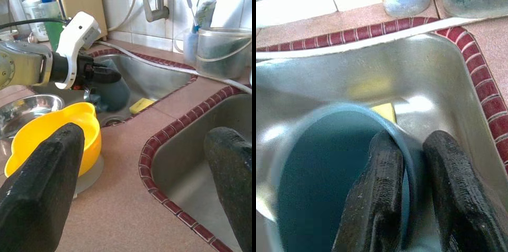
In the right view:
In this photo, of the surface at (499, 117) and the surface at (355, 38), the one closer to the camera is the surface at (499, 117).
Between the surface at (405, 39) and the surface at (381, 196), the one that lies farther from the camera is the surface at (405, 39).
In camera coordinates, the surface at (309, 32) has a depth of 32.1 cm.
